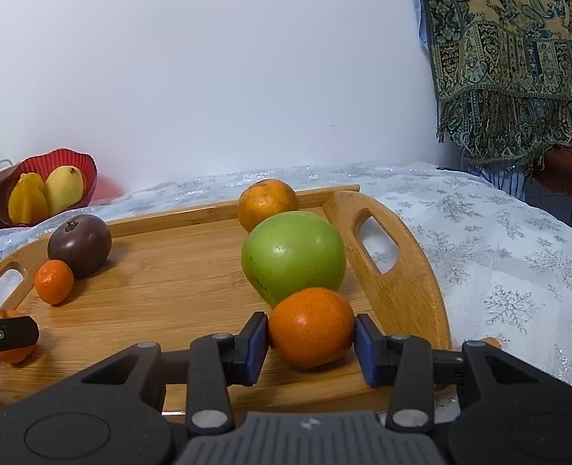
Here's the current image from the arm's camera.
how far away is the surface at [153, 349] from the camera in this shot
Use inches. Roughly 3.5 in.
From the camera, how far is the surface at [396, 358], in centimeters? Around 9.6 cm.
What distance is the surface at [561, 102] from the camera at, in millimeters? The surface at [561, 102] sits about 526 mm away.
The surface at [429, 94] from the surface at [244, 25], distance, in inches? They're about 16.3 in apart.
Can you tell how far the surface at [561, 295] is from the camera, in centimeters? It's 18.8 cm away.
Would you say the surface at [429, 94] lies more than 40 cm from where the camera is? yes
